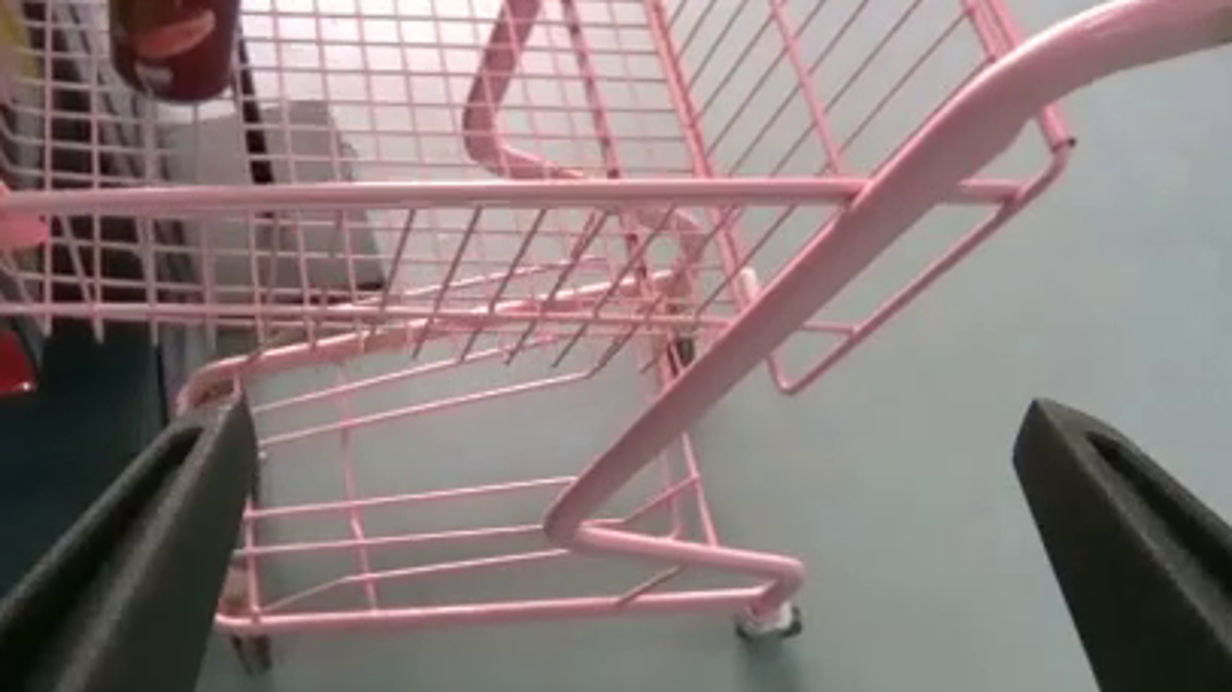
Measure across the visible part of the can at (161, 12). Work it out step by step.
Real span ≈ 6.2 cm
Endpoints: (110, 12), (238, 12)
Apparent span = 238 − 110 = 128 px
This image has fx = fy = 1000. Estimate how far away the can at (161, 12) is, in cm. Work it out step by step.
Distance = focal length × real span ÷ apparent span = 1000 × 6.2 ÷ 128 = 48.4 cm
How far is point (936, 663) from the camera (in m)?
1.17
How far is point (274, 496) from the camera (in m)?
1.11
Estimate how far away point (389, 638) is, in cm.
106.4
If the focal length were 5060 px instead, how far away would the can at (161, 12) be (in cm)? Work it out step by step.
Distance = focal length × real span ÷ apparent span = 5060 × 6.2 ÷ 128 = 245.1 cm
